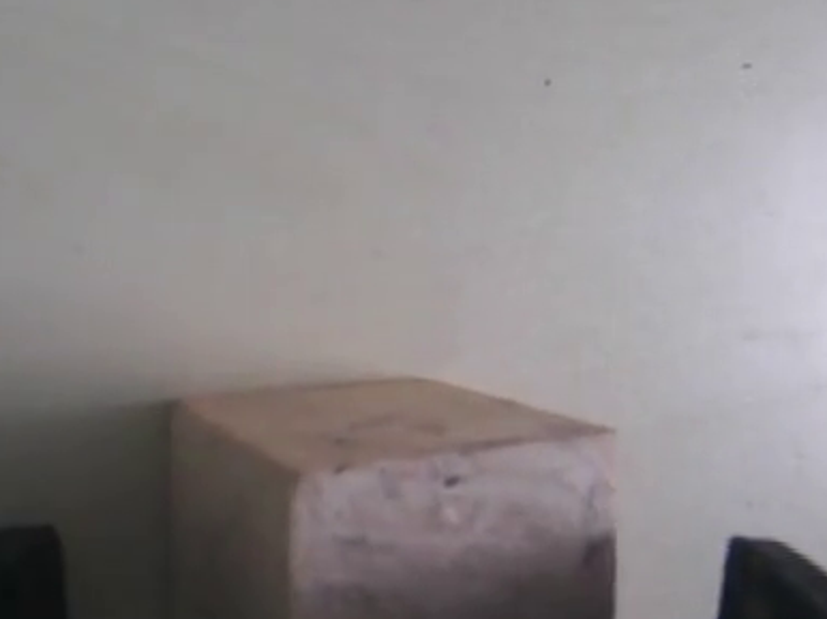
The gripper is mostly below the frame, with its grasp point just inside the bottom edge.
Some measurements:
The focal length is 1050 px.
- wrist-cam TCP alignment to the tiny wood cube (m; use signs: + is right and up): -0.002, 0.015
